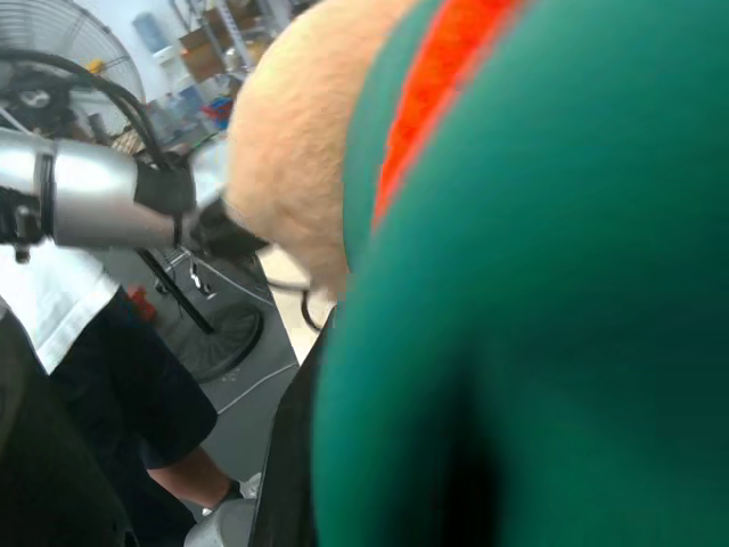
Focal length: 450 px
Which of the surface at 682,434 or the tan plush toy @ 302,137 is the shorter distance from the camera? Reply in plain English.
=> Weighing the surface at 682,434 against the tan plush toy @ 302,137 for camera distance, the nearer is the surface at 682,434.
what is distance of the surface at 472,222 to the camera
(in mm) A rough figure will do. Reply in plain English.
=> The depth of the surface at 472,222 is 52 millimeters.
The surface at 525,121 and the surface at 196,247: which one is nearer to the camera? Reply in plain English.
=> Of the surface at 525,121 and the surface at 196,247, the lower depth value goes to the surface at 525,121.
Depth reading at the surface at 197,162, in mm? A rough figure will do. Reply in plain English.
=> The estimated depth of the surface at 197,162 from the camera is 293 millimeters.
